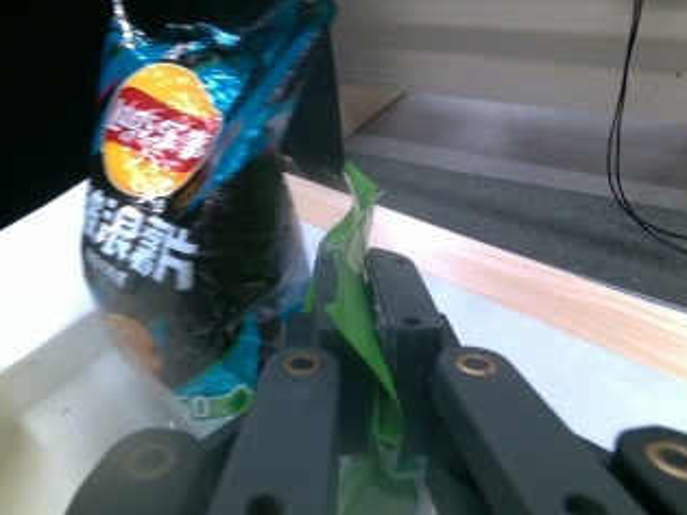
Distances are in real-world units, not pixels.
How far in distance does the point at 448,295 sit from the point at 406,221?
9.6 centimetres

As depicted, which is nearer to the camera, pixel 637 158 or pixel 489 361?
pixel 489 361

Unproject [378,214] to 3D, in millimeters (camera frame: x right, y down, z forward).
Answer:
(29, -36, 403)

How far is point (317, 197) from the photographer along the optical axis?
43.8 cm

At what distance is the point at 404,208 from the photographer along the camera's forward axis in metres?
1.517

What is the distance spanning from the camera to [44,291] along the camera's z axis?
37.6 centimetres

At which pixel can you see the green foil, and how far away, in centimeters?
(358,293), 9.4 centimeters

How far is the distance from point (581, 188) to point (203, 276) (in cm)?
146.9

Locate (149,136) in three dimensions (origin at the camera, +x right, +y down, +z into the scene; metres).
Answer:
(-0.080, -0.050, 0.191)

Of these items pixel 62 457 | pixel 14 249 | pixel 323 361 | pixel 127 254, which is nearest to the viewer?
pixel 323 361

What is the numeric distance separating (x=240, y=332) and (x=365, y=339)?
0.374 ft

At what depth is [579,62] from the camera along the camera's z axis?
1.169 metres

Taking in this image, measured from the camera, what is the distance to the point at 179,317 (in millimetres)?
175

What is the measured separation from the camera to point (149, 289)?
0.177m

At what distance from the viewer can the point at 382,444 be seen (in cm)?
8.0

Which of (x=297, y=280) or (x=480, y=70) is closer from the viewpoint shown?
(x=297, y=280)

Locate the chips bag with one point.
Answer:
(184, 217)

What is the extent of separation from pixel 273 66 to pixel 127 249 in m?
0.092

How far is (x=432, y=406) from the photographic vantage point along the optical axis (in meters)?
0.077
